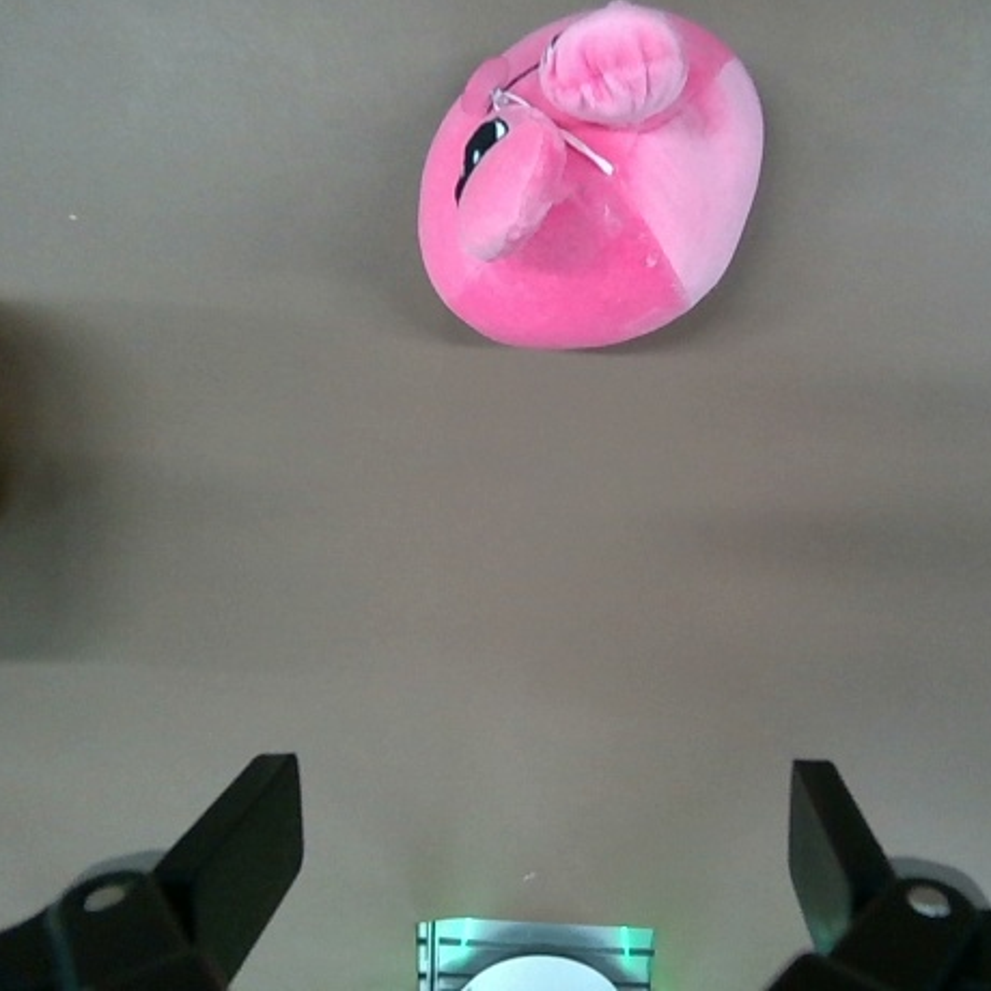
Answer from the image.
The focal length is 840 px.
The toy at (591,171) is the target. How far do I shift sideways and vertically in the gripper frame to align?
0.6 centimeters right, then 16.4 centimeters up
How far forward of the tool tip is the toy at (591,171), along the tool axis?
roughly 20.1 centimeters
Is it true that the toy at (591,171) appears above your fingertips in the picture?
yes
